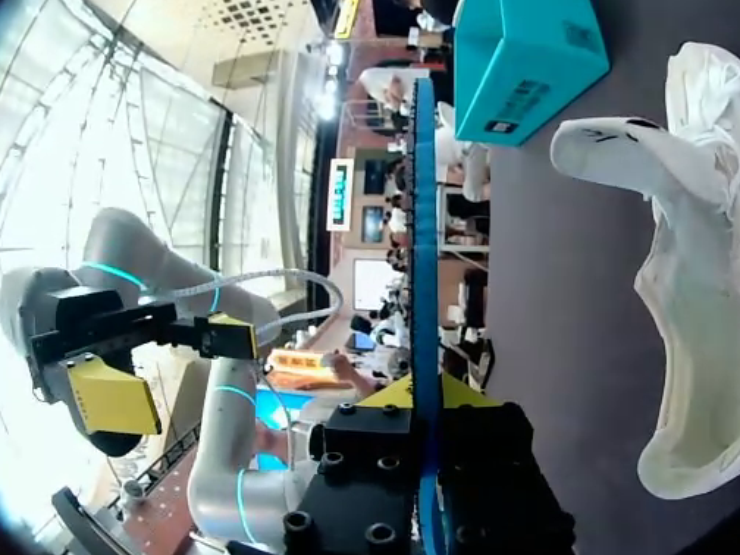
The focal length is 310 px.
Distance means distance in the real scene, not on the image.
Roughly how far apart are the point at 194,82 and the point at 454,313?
228.97 inches

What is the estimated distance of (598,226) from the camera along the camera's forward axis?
11.72 inches

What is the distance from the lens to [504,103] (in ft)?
1.250

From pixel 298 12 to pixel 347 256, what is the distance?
5.410 metres

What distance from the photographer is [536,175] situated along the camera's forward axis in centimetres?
48.1

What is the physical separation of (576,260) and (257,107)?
6522 millimetres

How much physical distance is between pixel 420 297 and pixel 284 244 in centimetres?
679.0

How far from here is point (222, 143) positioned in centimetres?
521.2

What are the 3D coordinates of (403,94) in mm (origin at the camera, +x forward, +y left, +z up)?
(2468, -240, 1667)

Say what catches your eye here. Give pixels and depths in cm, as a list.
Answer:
- insole (423, 238): 8.3 cm

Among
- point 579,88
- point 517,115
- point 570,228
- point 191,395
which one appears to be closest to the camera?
point 579,88

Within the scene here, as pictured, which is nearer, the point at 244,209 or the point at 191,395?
the point at 191,395

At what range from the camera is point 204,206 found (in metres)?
5.109

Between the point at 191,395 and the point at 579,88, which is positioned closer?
the point at 579,88

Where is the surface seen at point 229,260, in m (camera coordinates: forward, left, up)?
(5.797, 2.855, 0.301)

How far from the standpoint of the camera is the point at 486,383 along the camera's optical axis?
31.29 inches

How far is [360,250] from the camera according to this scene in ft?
22.591

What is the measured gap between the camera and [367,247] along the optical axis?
682.6 centimetres
